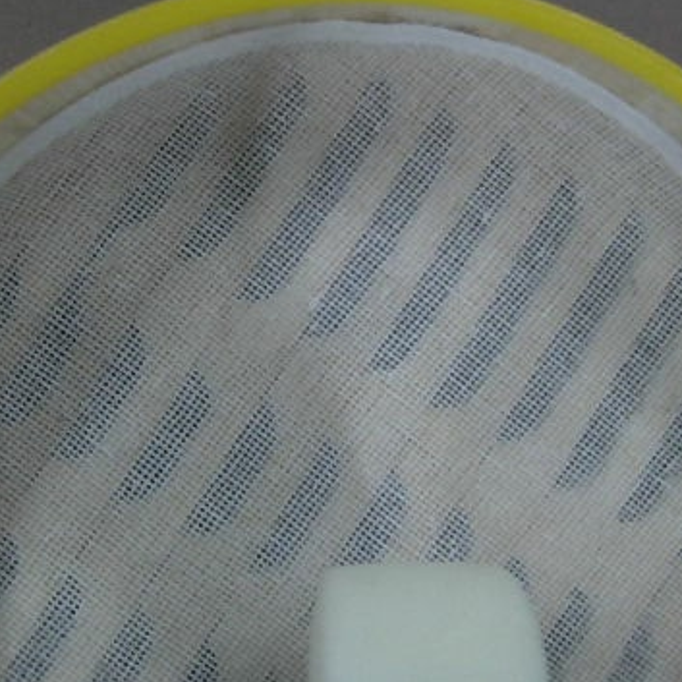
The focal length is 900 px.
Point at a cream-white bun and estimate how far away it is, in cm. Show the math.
Position in the image: (427, 646)
Edge pixels: (310, 642), (541, 642)
Size in the image = 541 − 310 = 231 px
Actual size ≈ 3.4 cm
Depth = focal length × actual size / size in the image = 900 × 3.4 / 231 = 13.2 cm
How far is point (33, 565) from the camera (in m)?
0.184
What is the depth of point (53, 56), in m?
0.152
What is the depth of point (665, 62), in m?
0.159
